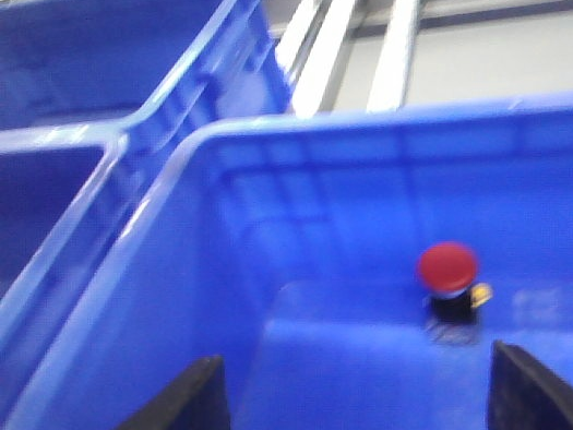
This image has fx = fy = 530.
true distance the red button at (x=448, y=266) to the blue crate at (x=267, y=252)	150 mm
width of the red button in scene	36 mm
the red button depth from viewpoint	333 mm
